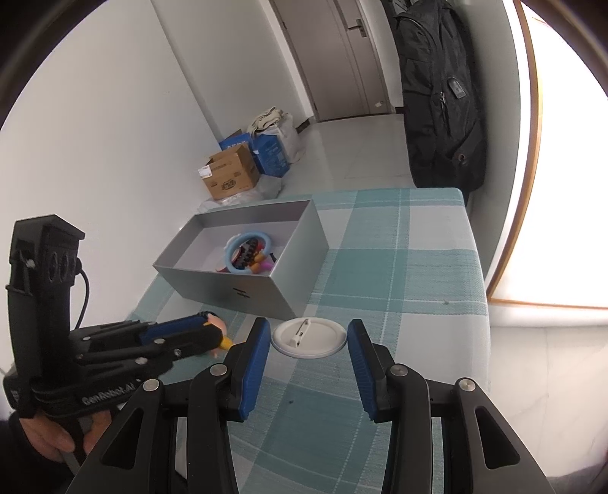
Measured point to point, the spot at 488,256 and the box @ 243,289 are 435 mm apart.
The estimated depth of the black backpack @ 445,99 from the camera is 267 mm.
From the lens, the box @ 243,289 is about 185 mm away.
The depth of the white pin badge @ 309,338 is 120 mm.
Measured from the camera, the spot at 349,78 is 1773 mm away.
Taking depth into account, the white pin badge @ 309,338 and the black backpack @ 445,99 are 411 mm apart.
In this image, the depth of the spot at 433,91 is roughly 269 mm.
